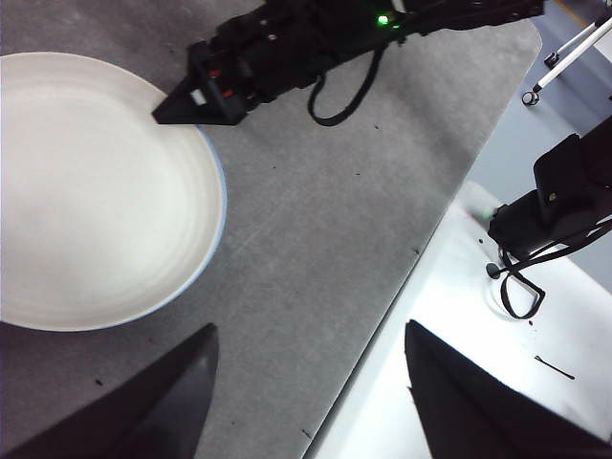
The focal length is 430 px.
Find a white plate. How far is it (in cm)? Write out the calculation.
Location: (86, 190)
Edges: (113, 65), (113, 326)
Size in the image = 326 - 65 = 261 px
Actual size ≈ 18.7 cm
Distance from the camera = focal length * actual size / size in the image = 430 * 18.7 / 261 = 30.8 cm
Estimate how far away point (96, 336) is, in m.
0.308
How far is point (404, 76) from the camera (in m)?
0.586
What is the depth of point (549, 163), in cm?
43.9
